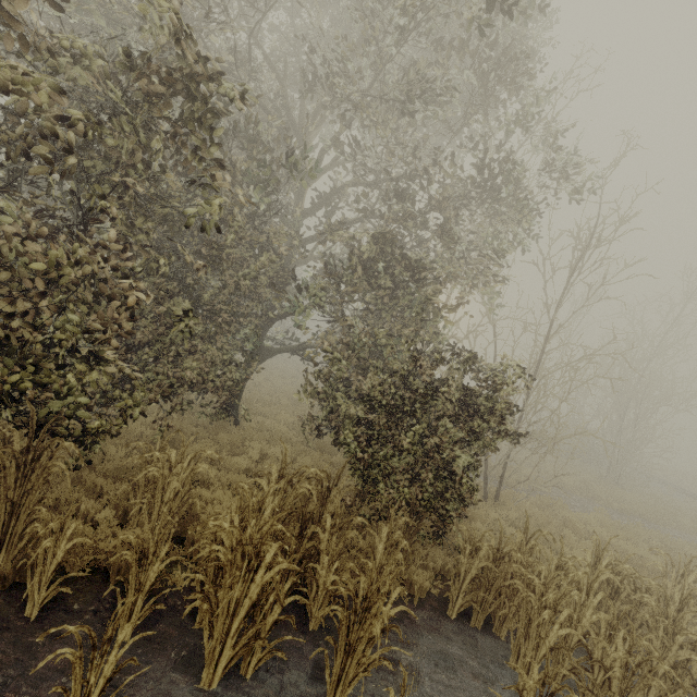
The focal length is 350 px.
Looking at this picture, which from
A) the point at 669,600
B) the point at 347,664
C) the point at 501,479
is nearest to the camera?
the point at 347,664

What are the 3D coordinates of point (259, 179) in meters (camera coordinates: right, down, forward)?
(-1.97, -3.76, 7.73)

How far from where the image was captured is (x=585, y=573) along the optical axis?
4.81 m

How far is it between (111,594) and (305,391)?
5115 millimetres

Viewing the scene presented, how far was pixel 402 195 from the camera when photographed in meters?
8.73

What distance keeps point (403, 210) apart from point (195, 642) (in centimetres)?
901

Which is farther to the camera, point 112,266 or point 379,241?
point 379,241

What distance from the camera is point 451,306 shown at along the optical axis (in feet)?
28.0

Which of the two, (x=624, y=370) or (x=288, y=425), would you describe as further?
(x=624, y=370)

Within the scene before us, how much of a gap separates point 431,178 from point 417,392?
5148 millimetres

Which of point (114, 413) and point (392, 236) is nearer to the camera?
point (392, 236)

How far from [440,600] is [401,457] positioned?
256 centimetres

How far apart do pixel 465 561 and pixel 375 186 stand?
10156 millimetres

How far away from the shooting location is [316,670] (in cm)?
416

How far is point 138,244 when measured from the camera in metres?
5.03

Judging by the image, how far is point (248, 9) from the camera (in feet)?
37.8

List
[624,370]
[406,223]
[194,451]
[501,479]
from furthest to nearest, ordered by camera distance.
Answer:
[624,370] → [501,479] → [406,223] → [194,451]

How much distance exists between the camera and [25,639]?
351 centimetres

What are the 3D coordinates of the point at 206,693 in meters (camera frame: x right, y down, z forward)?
(-1.45, 3.52, 3.56)

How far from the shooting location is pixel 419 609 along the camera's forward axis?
18.8 feet

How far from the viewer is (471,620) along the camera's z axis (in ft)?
19.2

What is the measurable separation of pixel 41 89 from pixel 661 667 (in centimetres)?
879

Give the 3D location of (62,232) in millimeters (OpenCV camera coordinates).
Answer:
(-4034, -1637, 4918)
